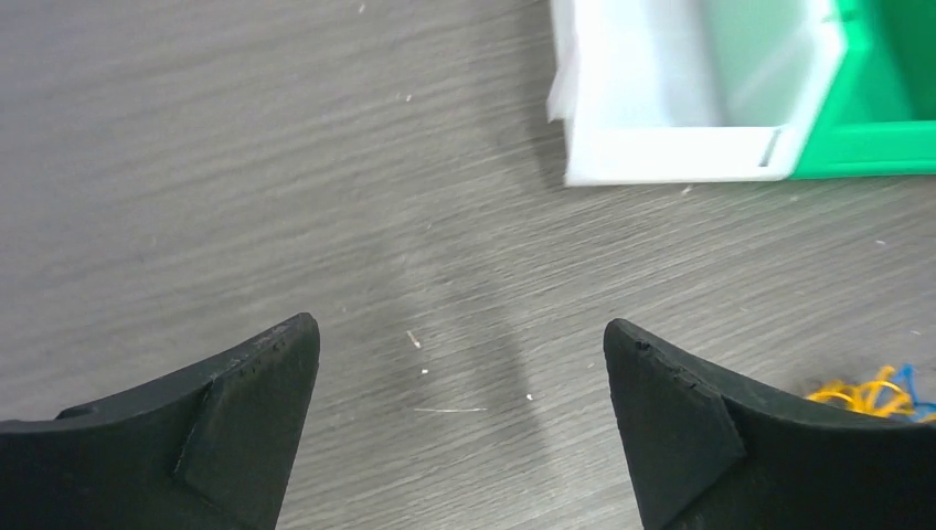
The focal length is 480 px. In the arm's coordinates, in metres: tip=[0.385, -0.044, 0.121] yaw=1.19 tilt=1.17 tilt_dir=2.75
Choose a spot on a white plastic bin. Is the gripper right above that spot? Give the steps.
White plastic bin: pixel (693, 77)
Where the gripper would land: (459, 361)
Gap right in the picture ≈ 0.145 m
Gap up in the picture ≈ 0.171 m
Picture right, in the arm's axes = (cos(yaw), sin(yaw)) = (cos(1.19), sin(1.19)) = (0.372, 0.928)
Picture up, in the arm's axes = (-sin(yaw), cos(yaw)) = (-0.928, 0.372)
Move = gap right · picture right + gap up · picture up = 0.145 · (0.372, 0.928) + 0.171 · (-0.928, 0.372) = (-0.105, 0.198) m
New position = tip + move = (0.385, -0.044) + (-0.105, 0.198) = (0.280, 0.154) m
Distance to move = √((-0.105)² + 0.198²) = 0.224 m
Lined up (within 0.02 m)? 0.224 ≥ 0.02, so no
